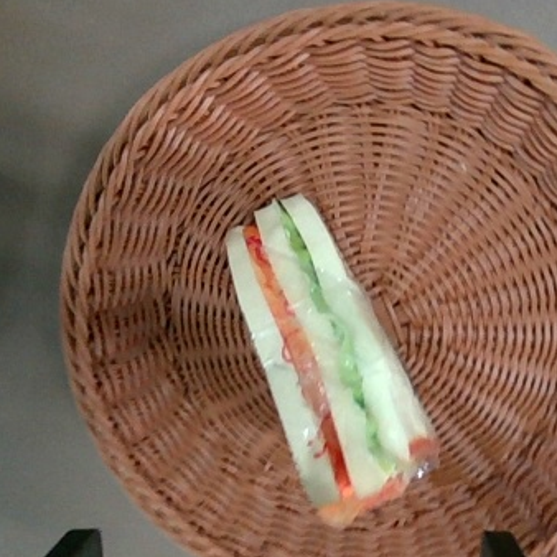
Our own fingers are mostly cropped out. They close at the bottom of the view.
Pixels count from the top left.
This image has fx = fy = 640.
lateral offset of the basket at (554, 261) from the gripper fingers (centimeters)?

11.7 centimeters to the right

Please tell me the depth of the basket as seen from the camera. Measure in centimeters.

31.6 centimeters

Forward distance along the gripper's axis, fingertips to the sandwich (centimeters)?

9.9 centimeters

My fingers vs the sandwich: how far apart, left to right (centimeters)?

0.6 centimeters to the right

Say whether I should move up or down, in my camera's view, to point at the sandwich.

up

